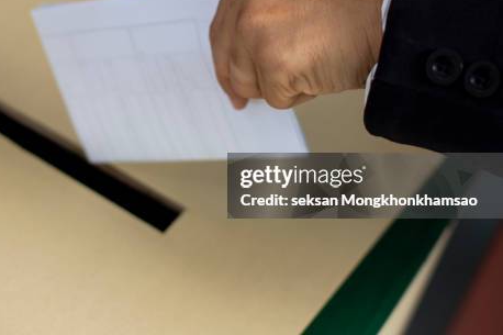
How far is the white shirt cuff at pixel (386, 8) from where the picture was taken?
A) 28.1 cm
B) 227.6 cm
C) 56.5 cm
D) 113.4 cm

C) 56.5 cm

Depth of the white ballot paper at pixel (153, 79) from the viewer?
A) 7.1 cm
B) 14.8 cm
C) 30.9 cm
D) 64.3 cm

D) 64.3 cm

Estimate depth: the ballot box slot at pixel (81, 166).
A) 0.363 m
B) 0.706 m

B) 0.706 m

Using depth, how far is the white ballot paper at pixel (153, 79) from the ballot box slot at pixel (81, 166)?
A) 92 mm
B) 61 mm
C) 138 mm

A) 92 mm

